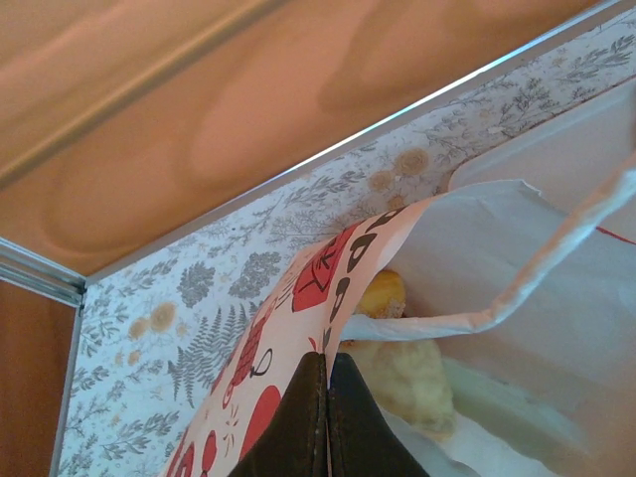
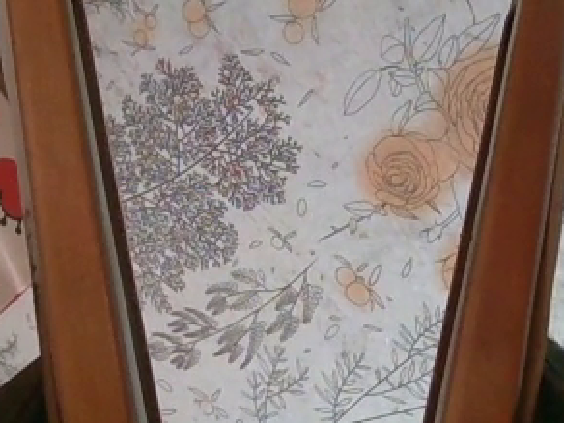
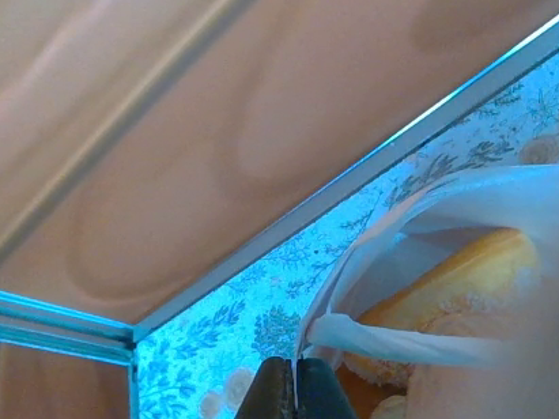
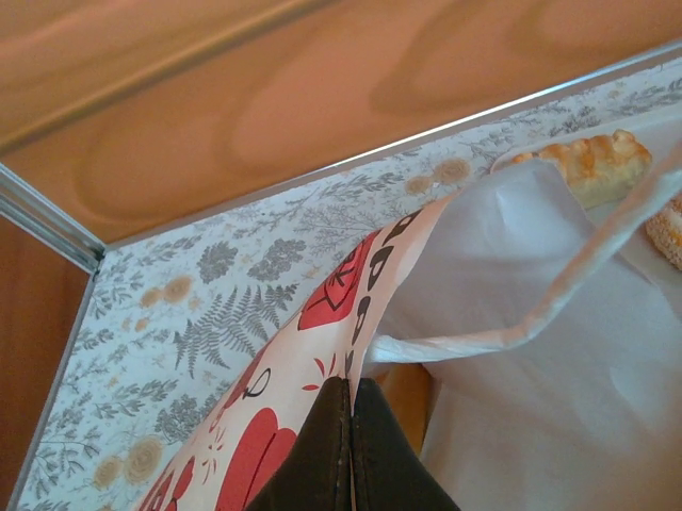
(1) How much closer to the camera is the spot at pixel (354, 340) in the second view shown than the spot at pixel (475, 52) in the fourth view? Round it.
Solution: 18 centimetres
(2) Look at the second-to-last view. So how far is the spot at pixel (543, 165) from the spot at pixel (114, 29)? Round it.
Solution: 31 centimetres
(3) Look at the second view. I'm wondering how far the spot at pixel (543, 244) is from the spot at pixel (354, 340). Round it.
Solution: 22 centimetres
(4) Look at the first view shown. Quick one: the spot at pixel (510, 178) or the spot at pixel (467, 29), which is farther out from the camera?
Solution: the spot at pixel (467, 29)
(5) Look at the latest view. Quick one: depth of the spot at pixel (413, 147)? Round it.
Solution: 51 centimetres
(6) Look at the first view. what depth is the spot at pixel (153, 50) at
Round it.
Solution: 40 centimetres
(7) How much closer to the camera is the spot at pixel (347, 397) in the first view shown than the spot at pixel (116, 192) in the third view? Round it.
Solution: 42 centimetres
